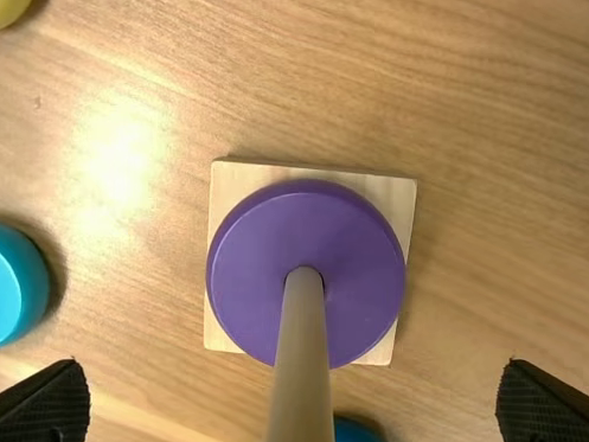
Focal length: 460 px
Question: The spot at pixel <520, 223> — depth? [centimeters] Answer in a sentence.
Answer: From the lens, the spot at pixel <520, 223> is about 20.5 cm away.

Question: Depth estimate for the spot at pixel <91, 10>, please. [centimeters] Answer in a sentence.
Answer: The distance between the lens and the spot at pixel <91, 10> is 18.9 cm.

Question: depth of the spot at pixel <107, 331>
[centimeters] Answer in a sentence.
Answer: The camera is separated from the spot at pixel <107, 331> by 22.5 cm.

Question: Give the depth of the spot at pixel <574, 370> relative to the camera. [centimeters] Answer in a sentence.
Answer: Looking through the camera, the spot at pixel <574, 370> is about 22.2 cm away.

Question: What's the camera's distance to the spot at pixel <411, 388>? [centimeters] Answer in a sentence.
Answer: The picture puts the spot at pixel <411, 388> at a depth of 22.7 cm.

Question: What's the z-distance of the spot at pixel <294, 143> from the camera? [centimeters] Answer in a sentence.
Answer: Measured from the camera, the spot at pixel <294, 143> is 20.0 cm away.

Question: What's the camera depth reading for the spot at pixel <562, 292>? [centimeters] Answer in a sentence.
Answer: In camera coordinates, the spot at pixel <562, 292> has a depth of 21.2 cm.

